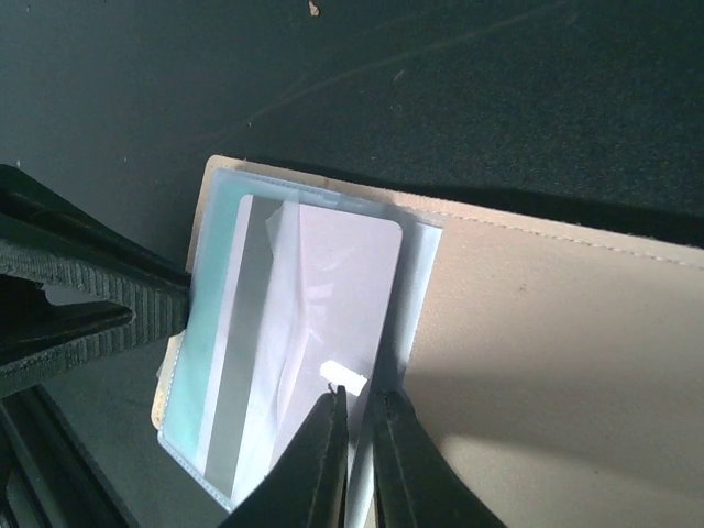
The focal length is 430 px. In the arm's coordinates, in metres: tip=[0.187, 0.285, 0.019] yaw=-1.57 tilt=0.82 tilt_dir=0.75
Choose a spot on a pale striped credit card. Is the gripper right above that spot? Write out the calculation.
Pale striped credit card: at (330, 286)
Spot straight below the gripper: (365, 413)
Gap right in the picture ≈ -0.009 m
Gap up in the picture ≈ 0.029 m
Picture right, in the arm's axes = (cos(yaw), sin(yaw)) = (cos(-1.57), sin(-1.57)) = (0.001, -1.000)
Picture up, in the arm's axes = (-sin(yaw), cos(yaw)) = (1.000, 0.001)
Move = gap right · picture right + gap up · picture up = -0.009 · (0.001, -1.000) + 0.029 · (1.000, 0.001) = (0.029, 0.009) m
Goal = tip + move = (0.187, 0.285) + (0.029, 0.009) = (0.216, 0.294) m
Distance to move = √(0.029² + 0.009²) = 0.030 m
Lined up (within 0.02 m)? 0.030 ≥ 0.02, so no
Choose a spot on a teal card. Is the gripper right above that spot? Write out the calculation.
Teal card: at (213, 297)
Spot straight below the gripper: (365, 413)
Gap right in the picture ≈ -0.054 m
Gap up in the picture ≈ 0.027 m
Picture right, in the arm's axes = (cos(yaw), sin(yaw)) = (cos(-1.57), sin(-1.57)) = (0.001, -1.000)
Picture up, in the arm's axes = (-sin(yaw), cos(yaw)) = (1.000, 0.001)
Move = gap right · picture right + gap up · picture up = -0.054 · (0.001, -1.000) + 0.027 · (1.000, 0.001) = (0.027, 0.054) m
Goal = tip + move = (0.187, 0.285) + (0.027, 0.054) = (0.214, 0.339) m
Distance to move = √(0.027² + 0.054²) = 0.060 m
Lined up (within 0.02 m)? 0.060 ≥ 0.02, so no
